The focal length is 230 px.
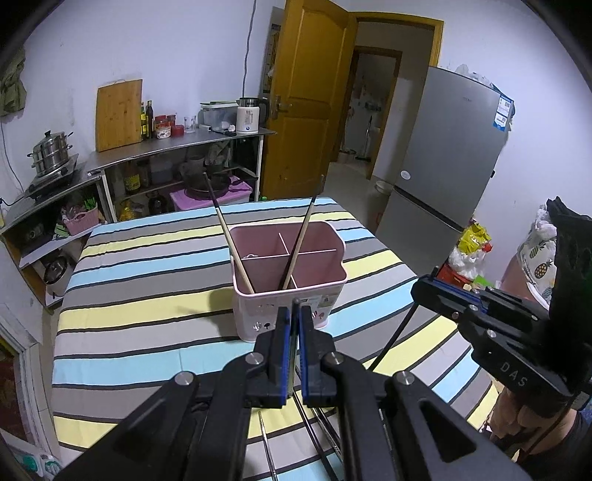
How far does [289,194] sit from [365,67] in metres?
2.646

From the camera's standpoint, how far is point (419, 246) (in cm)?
117.5

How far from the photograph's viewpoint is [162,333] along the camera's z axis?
28.9 centimetres

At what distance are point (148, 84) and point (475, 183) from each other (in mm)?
1953

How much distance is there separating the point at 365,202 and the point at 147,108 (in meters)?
2.206

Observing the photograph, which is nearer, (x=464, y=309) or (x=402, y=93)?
(x=464, y=309)

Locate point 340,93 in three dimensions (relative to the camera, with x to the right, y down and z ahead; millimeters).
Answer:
(427, -1436, 1624)

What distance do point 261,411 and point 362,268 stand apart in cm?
33.8

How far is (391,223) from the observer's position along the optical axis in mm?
1272

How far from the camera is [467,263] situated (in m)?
1.080

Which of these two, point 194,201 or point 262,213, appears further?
point 194,201

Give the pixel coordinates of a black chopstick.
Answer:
[295,307]

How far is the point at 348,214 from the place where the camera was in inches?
25.69

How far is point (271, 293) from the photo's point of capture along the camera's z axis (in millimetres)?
253

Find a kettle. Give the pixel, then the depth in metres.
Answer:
(248,118), 1.174 metres

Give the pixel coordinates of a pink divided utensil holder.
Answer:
(292, 289)

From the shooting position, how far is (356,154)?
11.549ft

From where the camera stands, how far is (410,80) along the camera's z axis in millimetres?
1883

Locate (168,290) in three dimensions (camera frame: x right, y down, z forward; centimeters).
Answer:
(-21.5, 6.2, 34.7)

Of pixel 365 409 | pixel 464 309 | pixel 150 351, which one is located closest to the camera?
pixel 365 409

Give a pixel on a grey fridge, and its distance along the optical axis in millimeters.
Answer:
(451, 167), 872 millimeters

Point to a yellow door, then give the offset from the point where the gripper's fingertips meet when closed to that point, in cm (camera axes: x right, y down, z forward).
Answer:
(307,93), offset (11.3, -126.7, 129.1)

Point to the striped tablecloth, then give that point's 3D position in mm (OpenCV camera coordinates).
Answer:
(148, 296), at (-247, 72, 329)
